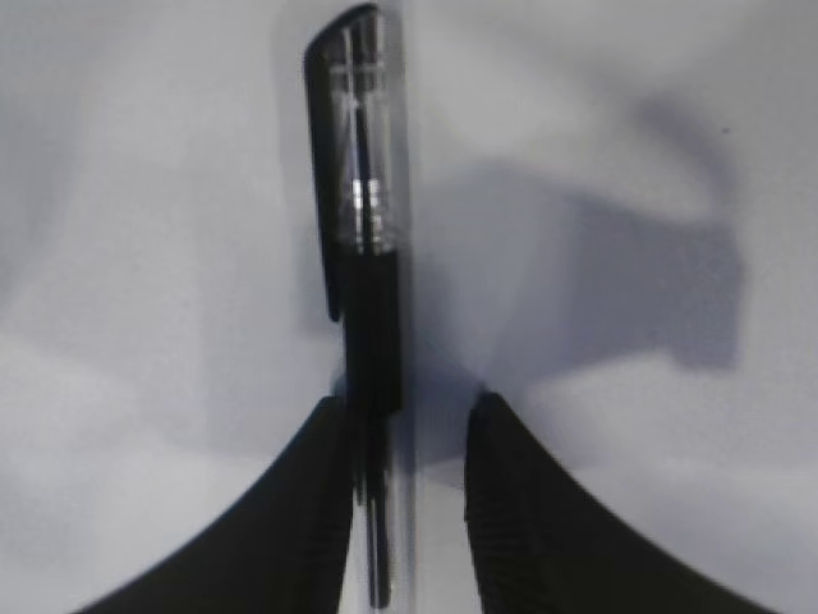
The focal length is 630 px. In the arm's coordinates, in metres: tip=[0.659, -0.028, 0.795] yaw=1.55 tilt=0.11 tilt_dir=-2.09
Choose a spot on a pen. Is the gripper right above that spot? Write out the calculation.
Pen: at (372, 294)
Going straight down, the gripper lands at: (405, 414)
Offset right in the image ≈ -0.005 m
Offset up in the image ≈ 0.027 m
Image right, in the arm's axes = (cos(yaw), sin(yaw)) = (cos(1.55), sin(1.55)) = (0.021, 1.000)
Image up, in the arm's axes = (-sin(yaw), cos(yaw)) = (-1.000, 0.021)
Move = offset right × image right + offset up × image up = -0.005 × (0.021, 1.000) + 0.027 × (-1.000, 0.021) = (-0.027, -0.004) m
New position = tip + move = (0.659, -0.028) + (-0.027, -0.004) = (0.632, -0.032) m
Distance to move = √((-0.027)² + (-0.004)²) = 0.027 m
Lined up (within 0.02 m)? 0.027 ≥ 0.02, so no
